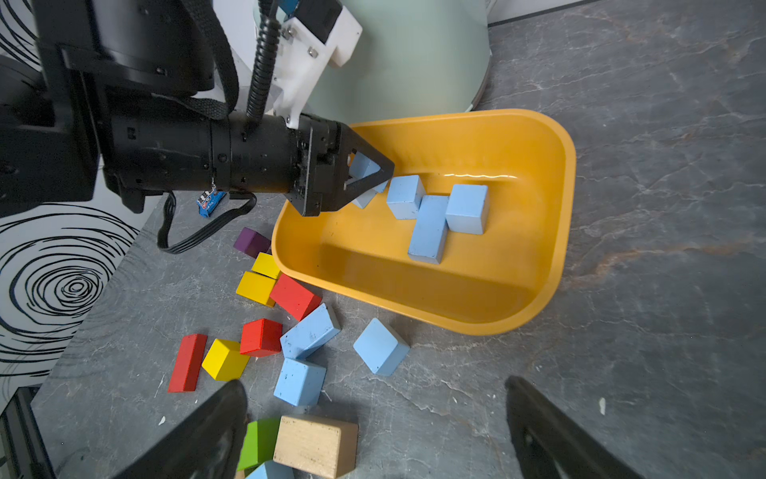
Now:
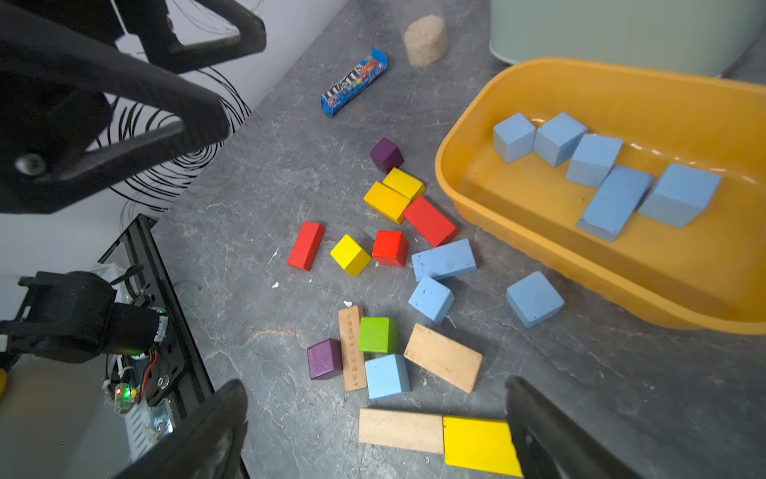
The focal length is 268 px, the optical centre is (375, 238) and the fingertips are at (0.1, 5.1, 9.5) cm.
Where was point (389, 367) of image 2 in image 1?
[261, 478]
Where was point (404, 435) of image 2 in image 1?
out of view
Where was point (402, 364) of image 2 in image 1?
[280, 470]
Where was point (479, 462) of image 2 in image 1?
out of view
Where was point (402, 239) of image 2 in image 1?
[269, 324]
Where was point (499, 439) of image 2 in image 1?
out of view
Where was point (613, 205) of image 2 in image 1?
[427, 232]
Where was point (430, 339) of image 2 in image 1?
[295, 429]
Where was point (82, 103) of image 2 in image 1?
out of view
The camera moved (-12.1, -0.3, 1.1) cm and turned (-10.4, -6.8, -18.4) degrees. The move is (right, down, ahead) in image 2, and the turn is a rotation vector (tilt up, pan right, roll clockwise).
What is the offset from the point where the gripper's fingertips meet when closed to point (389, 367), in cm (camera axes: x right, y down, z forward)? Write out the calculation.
In image 1: (261, 478)
Lens distortion: small
With the camera's turn undone = (261, 478) rotated by (10.4, 6.8, 18.4) degrees = (256, 360)
Shift in x = 256 − 389 = -133 px
Pixels from centre = 256 − 375 = -119 px
Depth = (focal length × move right − pixels from centre × move ahead) ÷ shift = (268 × (-12.1) − (-119) × 1.1) ÷ (-133) = (-3242.8 − (-130.9)) ÷ (-133) = -3111.9 ÷ (-133) = 23.4 cm
Right of the camera ≈ 1.3 cm
Down from the camera ≈ 10.5 cm
From the fingertips = (right, down, depth) − fingertips = (1.3, 10.5, 23.4) − (0.1, 5.1, 9.5) = (1.2, 5.4, 13.9) cm
Would the fingertips close on that exact spot? no
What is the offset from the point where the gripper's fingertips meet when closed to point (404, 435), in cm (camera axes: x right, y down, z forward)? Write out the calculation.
In image 1: out of view, so can't triangulate
Depth ≈ 22.4 cm
Right of the camera ≈ 2.5 cm
Down from the camera ≈ 15.4 cm
From the fingertips = (right, down, depth) − fingertips = (2.5, 15.4, 22.4) − (0.1, 5.1, 9.5) = (2.4, 10.3, 12.9) cm
Would the fingertips close on that exact spot? no
